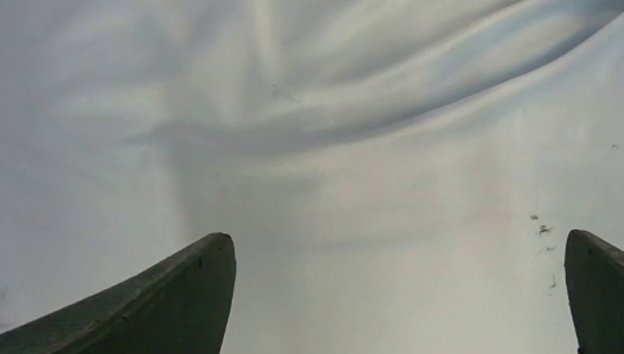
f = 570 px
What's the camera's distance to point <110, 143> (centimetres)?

The distance between the lens and point <110, 143> is 26.9 cm.

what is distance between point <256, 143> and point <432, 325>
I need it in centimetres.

The vector from point <256, 143> to point <432, 325> has a length of 12.5 cm.

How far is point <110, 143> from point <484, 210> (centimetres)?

The 3D distance between point <110, 143> and point <484, 210> comes to 17.6 cm.

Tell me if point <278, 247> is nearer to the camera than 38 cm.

Yes.

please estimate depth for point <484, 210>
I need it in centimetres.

Point <484, 210> appears at a camera distance of 27.7 cm.

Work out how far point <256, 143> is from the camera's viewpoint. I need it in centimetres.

Along the camera's viewing axis, point <256, 143> is 26.4 cm out.

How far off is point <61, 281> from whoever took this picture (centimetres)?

Point <61, 281> appears at a camera distance of 27.9 cm.

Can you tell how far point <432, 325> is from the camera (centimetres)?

By my estimate, point <432, 325> is 28.3 cm from the camera.

